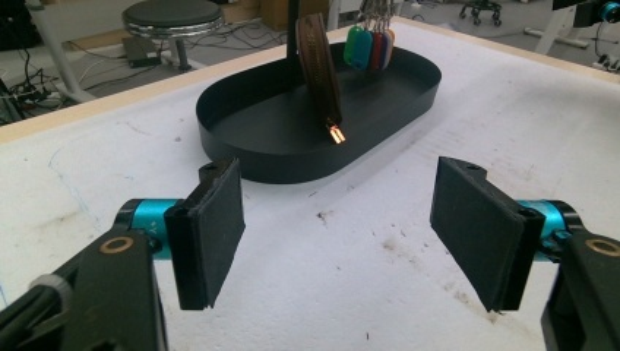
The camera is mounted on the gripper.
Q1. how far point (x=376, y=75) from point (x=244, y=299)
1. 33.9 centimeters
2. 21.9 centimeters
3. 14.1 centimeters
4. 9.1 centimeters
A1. 1

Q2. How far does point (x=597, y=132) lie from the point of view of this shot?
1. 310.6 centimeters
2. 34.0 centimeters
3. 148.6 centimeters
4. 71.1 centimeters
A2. 2

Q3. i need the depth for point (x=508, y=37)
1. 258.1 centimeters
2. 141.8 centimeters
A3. 1

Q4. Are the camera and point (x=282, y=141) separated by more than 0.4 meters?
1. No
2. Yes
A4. 1

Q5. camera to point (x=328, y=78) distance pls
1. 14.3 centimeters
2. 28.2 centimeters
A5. 2

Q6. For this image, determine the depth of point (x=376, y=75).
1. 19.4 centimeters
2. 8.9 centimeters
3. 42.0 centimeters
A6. 3

